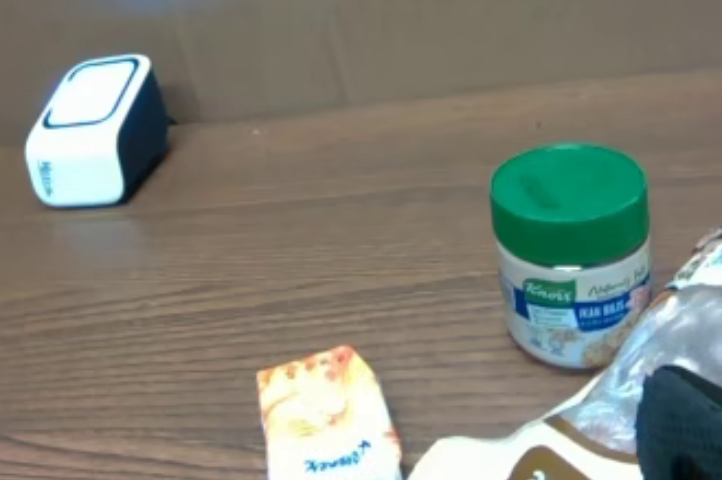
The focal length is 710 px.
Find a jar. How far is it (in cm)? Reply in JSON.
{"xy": [571, 220], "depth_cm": 28.9}
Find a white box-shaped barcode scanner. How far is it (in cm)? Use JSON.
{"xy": [97, 141], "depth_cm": 56.6}
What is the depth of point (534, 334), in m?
0.322
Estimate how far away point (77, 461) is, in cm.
34.3
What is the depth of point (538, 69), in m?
0.597
